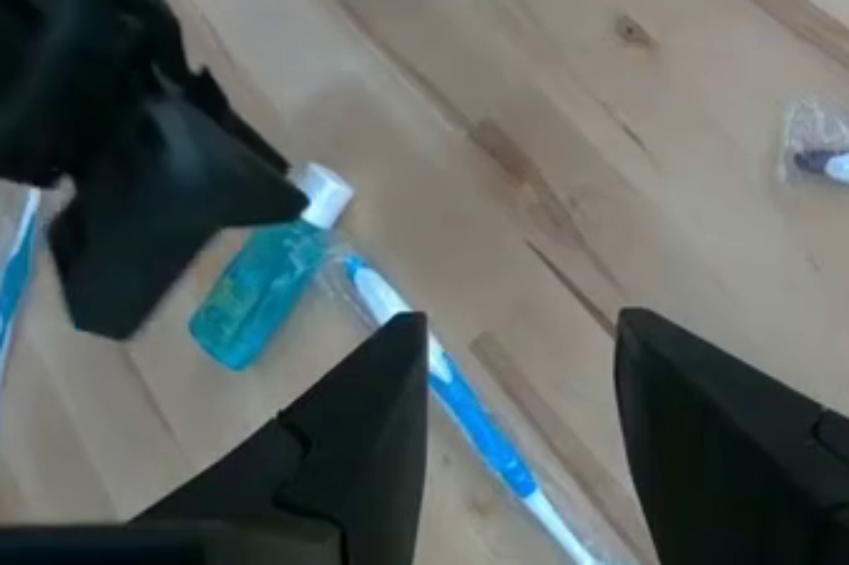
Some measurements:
Camera-to-small blue bottle located at x=252, y=297 range? A rough figure will do. Answer: 13 in, roughly.
fingertips—the white cap distance? A rough figure will do. Answer: Looks like 9 in.
Should the hand be moved left or right to match up with the small blue bottle located at x=252, y=297? Answer: Left, I think.
